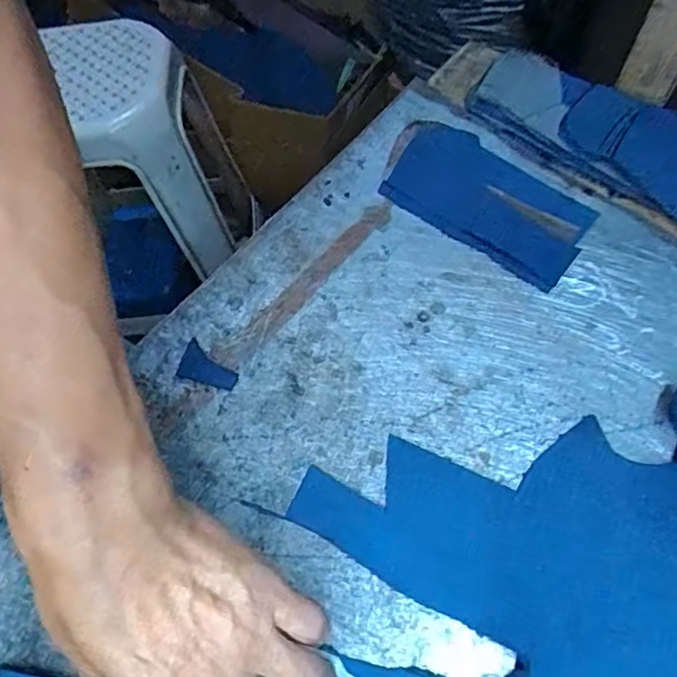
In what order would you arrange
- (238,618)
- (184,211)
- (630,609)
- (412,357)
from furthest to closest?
(184,211) → (412,357) → (630,609) → (238,618)

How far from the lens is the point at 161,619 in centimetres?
23.5

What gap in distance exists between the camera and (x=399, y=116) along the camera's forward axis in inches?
18.43

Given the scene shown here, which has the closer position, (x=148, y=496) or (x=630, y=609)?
(x=148, y=496)

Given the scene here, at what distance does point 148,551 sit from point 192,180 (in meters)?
0.887

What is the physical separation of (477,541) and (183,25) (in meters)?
1.569

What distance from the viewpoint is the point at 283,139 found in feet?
4.226

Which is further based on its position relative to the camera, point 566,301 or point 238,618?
point 566,301

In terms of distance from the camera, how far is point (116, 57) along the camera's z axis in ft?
3.170

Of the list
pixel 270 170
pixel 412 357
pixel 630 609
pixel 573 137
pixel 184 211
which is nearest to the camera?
pixel 630 609

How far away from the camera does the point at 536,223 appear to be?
0.421 metres

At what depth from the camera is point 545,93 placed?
1.499 ft

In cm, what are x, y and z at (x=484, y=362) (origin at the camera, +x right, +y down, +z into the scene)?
(9.0, 1.5, 38.7)

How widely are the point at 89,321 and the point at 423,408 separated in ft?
0.678

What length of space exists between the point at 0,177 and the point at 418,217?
0.274 metres

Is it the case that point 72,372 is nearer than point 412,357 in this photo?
Yes

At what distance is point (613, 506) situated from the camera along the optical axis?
1.123 ft

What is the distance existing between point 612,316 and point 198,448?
0.269 meters

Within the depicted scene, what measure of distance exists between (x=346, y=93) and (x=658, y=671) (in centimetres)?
140.7

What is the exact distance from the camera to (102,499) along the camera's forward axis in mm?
226

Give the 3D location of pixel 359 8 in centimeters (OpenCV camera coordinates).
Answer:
(4.5, -72.0, 137.0)

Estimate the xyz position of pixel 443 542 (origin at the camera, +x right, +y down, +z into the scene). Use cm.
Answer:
(5.7, 11.1, 34.2)

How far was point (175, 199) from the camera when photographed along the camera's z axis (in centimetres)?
106.0
